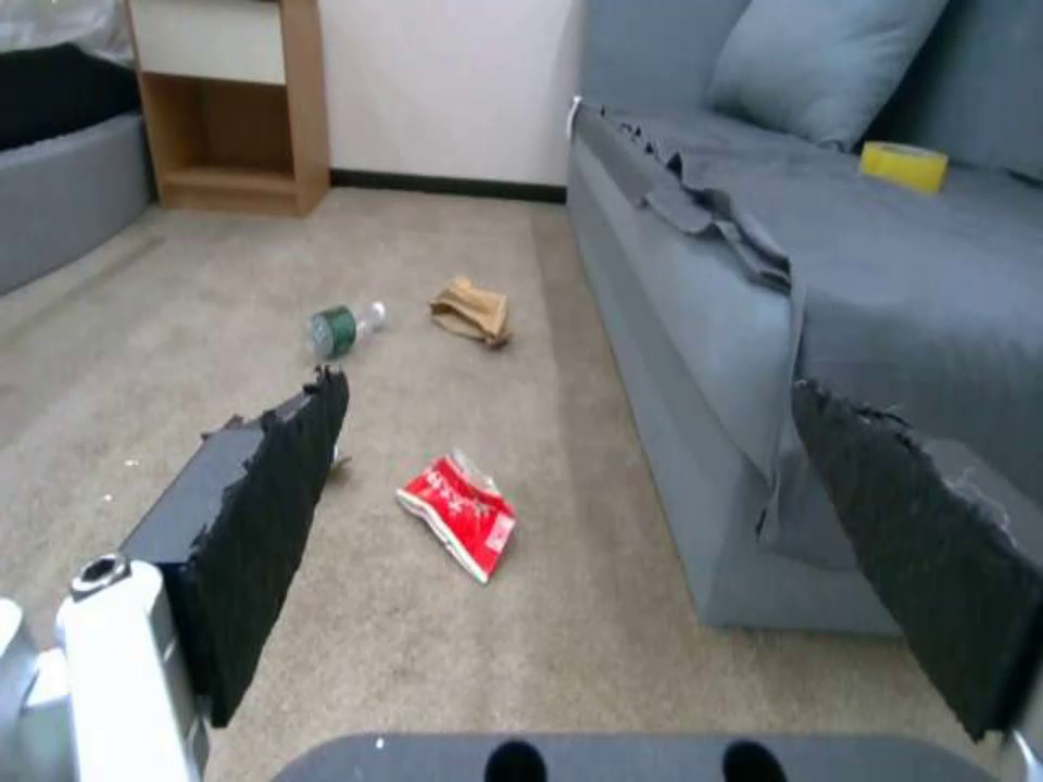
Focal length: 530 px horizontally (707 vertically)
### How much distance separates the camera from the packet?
686mm

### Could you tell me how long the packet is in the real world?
154mm

